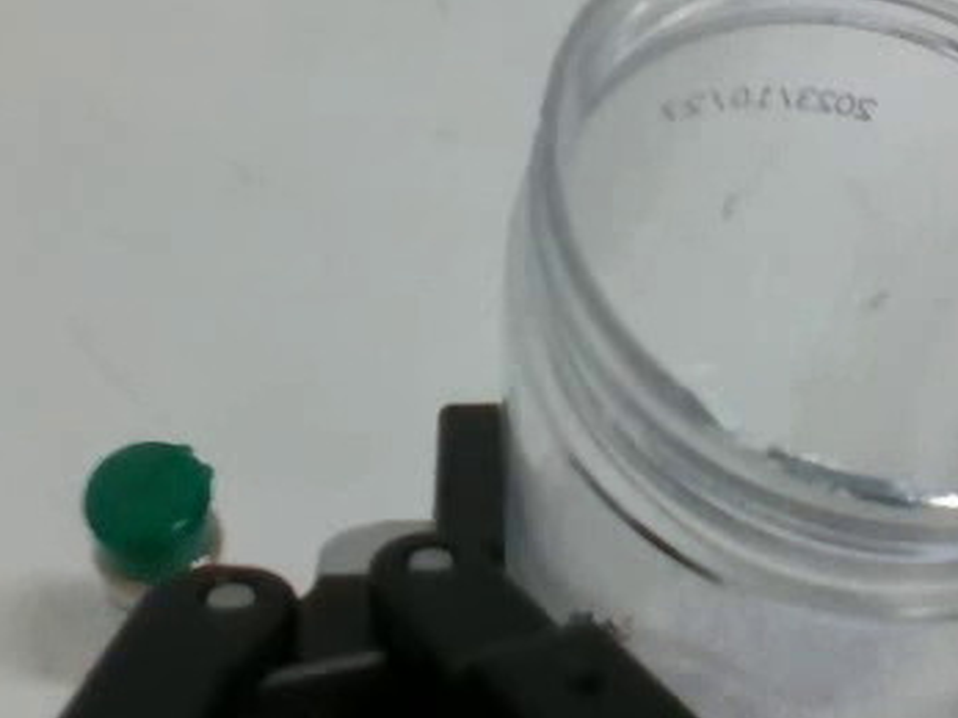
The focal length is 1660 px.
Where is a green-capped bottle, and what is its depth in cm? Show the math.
Position in the image: (150, 515)
Edges: (84, 513), (213, 513)
Size in pixels = 213 - 84 = 129 px
Real size ~ 3.7 cm
Depth = focal length * real size / size in pixels = 1660 * 3.7 / 129 = 47.6 cm
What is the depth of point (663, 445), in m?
0.146
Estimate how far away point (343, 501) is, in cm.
60.2
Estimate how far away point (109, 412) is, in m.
0.624
